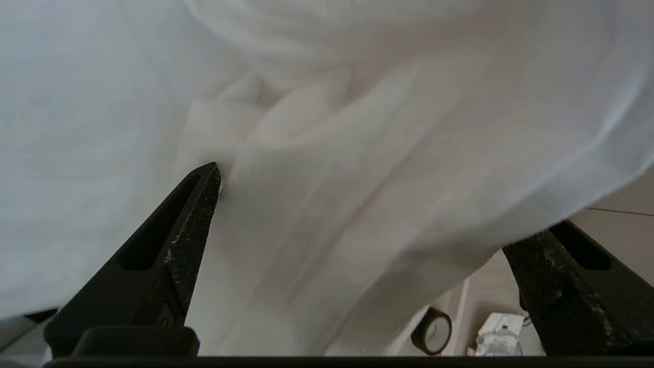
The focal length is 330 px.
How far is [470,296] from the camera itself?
1.407 ft

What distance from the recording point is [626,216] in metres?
0.59

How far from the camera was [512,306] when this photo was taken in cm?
47.0

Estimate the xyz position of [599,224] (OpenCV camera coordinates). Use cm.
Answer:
(51.4, 7.1, 61.6)

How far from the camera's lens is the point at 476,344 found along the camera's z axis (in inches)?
17.28

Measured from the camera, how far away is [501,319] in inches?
17.77

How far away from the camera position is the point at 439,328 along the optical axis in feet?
1.28

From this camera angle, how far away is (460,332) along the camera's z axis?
1.392ft

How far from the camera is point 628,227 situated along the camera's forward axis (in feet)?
1.92

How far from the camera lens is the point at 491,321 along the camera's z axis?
0.44 m
